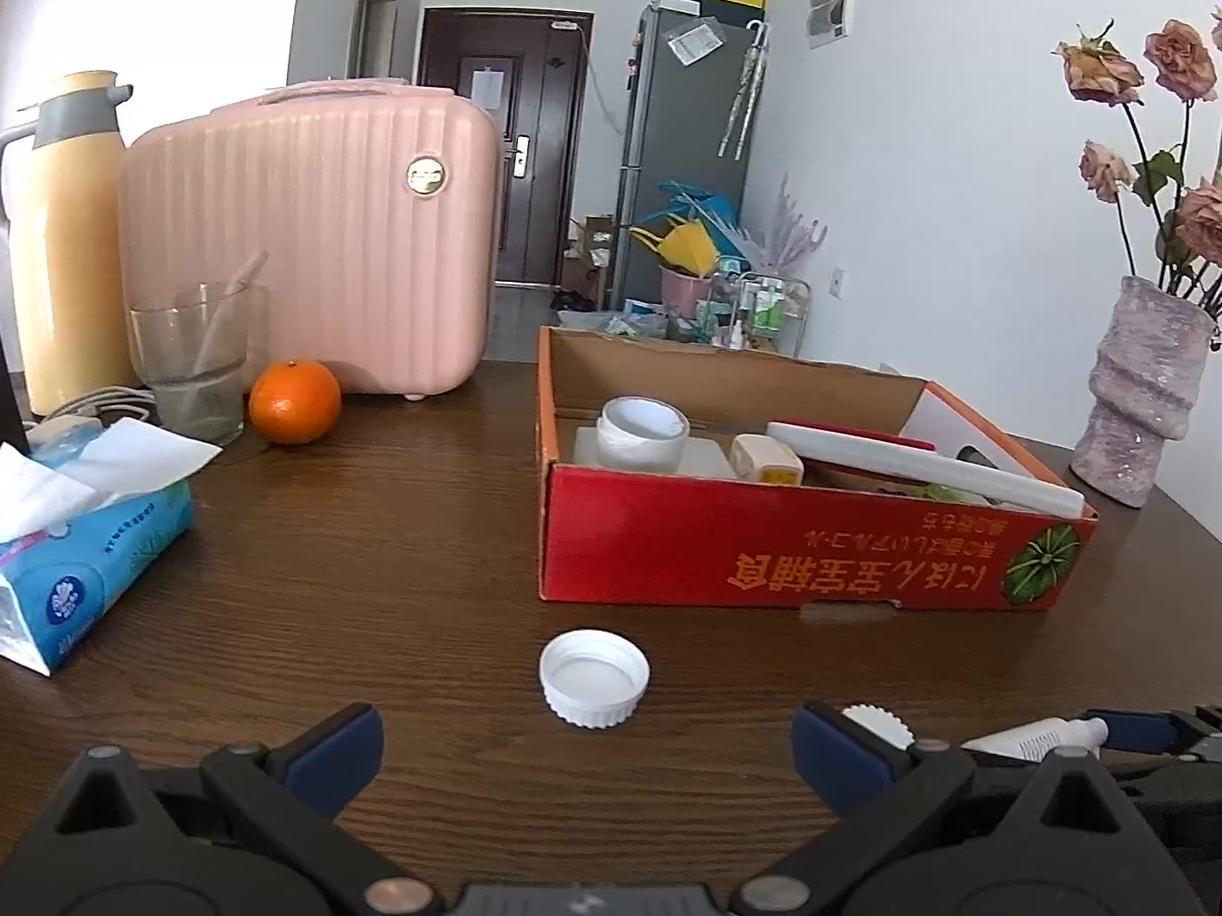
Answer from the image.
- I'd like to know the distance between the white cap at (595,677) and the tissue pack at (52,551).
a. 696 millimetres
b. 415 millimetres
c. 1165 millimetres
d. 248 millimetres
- d
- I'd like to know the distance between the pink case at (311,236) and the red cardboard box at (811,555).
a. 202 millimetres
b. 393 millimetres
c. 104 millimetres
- b
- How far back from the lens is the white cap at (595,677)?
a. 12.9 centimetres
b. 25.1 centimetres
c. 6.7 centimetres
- b
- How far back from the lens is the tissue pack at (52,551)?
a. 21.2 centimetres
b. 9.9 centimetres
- a
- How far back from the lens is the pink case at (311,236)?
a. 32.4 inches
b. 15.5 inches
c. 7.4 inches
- b
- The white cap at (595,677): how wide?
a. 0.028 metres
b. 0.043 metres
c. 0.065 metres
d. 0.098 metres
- b
